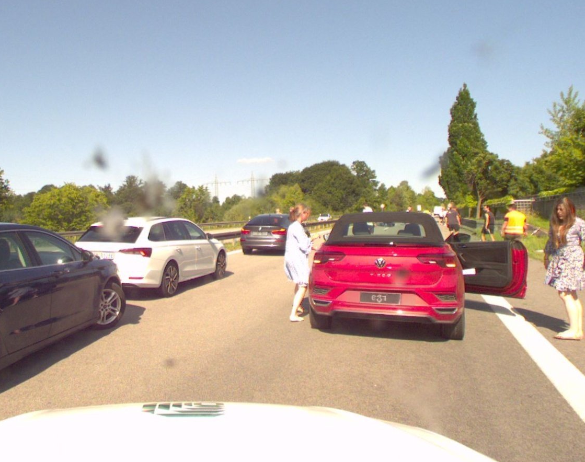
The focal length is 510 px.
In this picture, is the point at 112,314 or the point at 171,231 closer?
the point at 112,314

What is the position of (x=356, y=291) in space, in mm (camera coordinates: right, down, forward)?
(662, 692, 6289)

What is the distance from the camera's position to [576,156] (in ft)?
116

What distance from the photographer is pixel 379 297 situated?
20.6 feet

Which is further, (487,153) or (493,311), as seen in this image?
(487,153)

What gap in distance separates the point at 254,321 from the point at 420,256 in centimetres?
238

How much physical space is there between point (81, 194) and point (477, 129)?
42.8m

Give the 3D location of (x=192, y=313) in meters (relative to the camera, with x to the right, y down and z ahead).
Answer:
(-1.55, 1.23, 7.53)

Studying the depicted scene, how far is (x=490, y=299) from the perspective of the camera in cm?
965

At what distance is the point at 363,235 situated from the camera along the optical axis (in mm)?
6474

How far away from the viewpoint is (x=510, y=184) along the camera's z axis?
51679 mm

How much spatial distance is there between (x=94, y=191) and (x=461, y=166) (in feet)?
130

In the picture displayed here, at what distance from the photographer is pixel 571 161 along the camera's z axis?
123 ft

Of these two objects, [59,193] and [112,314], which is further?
[59,193]

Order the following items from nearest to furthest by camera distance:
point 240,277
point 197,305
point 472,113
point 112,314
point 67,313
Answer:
point 67,313 < point 112,314 < point 197,305 < point 240,277 < point 472,113

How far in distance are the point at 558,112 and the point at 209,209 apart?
156 ft

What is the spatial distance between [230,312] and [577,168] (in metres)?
33.6

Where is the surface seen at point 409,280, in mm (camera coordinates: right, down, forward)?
(1219, 551, 6227)

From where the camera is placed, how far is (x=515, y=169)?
49.5 m

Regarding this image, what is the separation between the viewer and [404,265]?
6191mm

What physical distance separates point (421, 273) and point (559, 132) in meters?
38.7

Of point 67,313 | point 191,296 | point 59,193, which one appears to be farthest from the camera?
point 59,193

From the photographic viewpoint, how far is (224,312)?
25.4 ft
